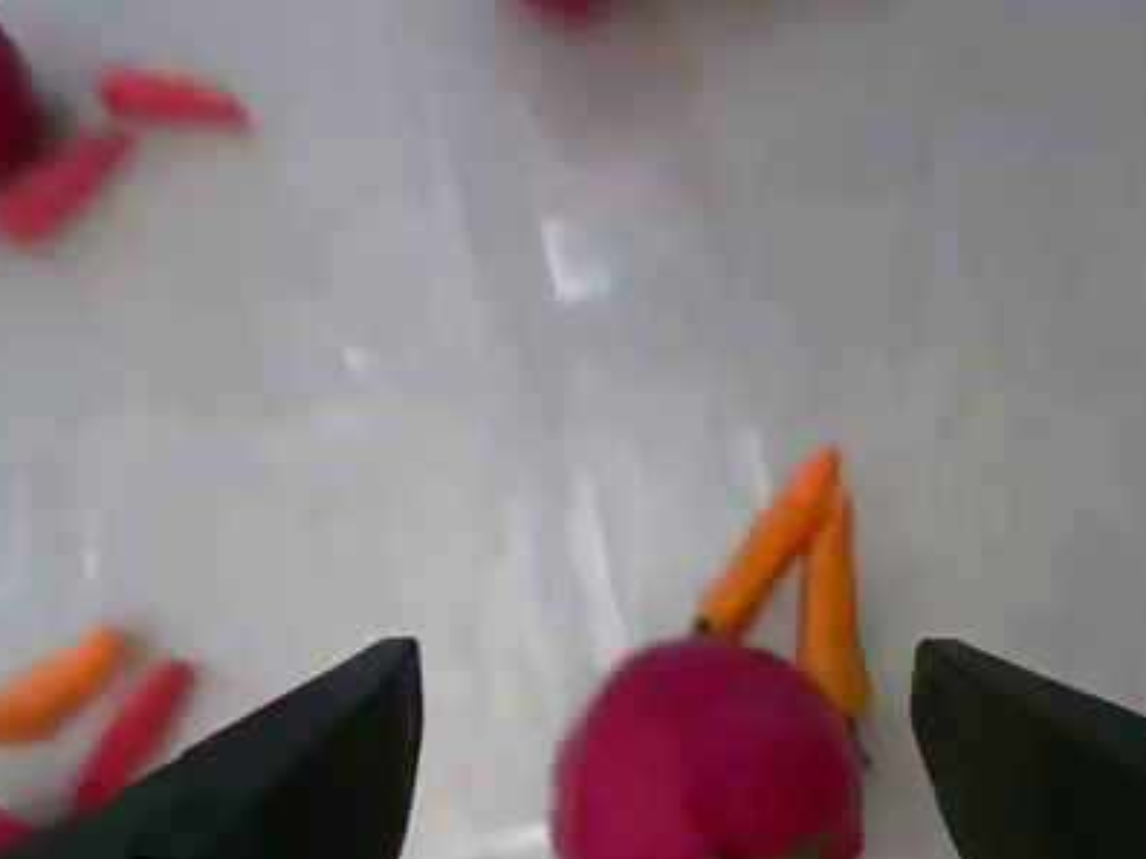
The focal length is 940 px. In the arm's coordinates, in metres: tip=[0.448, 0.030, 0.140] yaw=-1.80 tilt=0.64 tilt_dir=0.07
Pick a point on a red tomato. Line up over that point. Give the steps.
Red tomato: at (707, 796)
Going straight down, the gripper lands at: (733, 724)
Offset right in the picture ≈ -0.005 m
Offset up in the picture ≈ -0.014 m
Picture right, in the arm's axes = (cos(yaw), sin(yaw)) = (cos(-1.80), sin(-1.80)) = (-0.227, -0.974)
Picture up, in the arm's axes = (-sin(yaw), cos(yaw)) = (0.974, -0.227)
Move = offset right × picture right + offset up × picture up = -0.005 × (-0.227, -0.974) + (-0.014) × (0.974, -0.227) = (-0.013, 0.008) m
New position = tip + move = (0.448, 0.030) + (-0.013, 0.008) = (0.435, 0.038) m
Distance to move = √((-0.013)² + 0.008²) = 0.015 m
Already lined up (within 0.02 m)? 0.015 < 0.02, so yes
